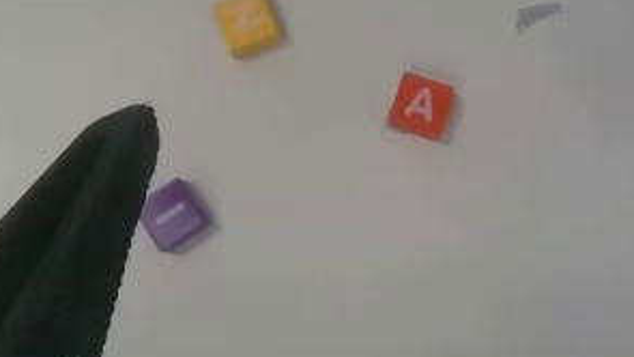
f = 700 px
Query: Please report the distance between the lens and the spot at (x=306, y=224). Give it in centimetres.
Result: Roughly 38.9 centimetres.
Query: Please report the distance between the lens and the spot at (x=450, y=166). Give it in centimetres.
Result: Roughly 38.8 centimetres.
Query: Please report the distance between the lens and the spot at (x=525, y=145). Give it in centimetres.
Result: Roughly 38.7 centimetres.
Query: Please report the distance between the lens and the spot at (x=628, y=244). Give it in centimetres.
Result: Roughly 37.7 centimetres.
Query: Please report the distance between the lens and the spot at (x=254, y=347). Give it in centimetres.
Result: Roughly 38.3 centimetres.
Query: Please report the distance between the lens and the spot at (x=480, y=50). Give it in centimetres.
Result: Roughly 39.5 centimetres.
